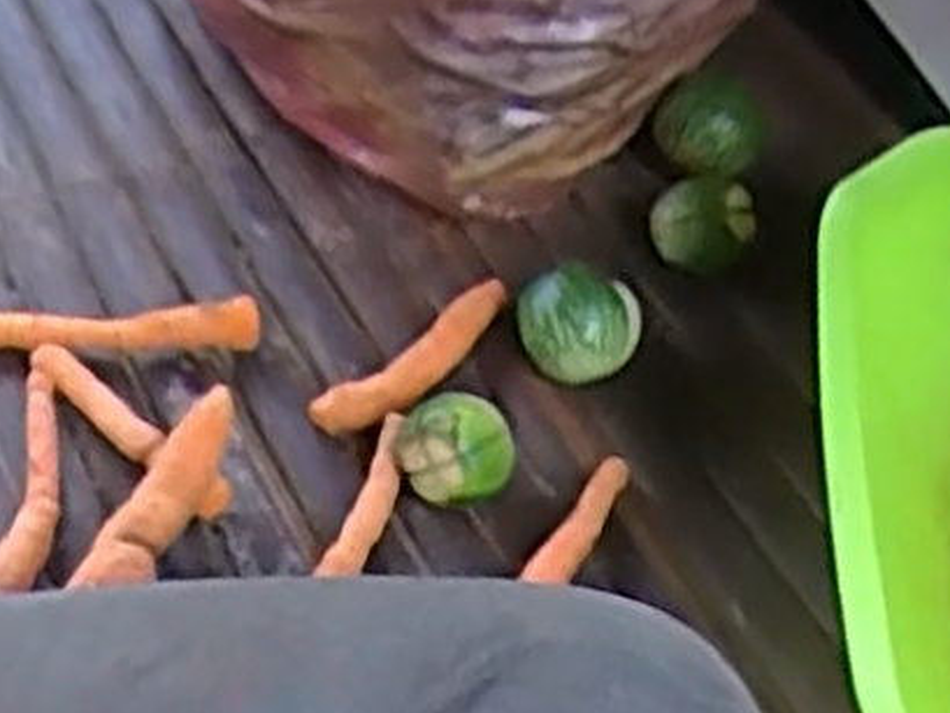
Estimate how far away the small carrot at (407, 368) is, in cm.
59.7
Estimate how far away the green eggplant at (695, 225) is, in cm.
63.6
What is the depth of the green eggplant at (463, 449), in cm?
55.2
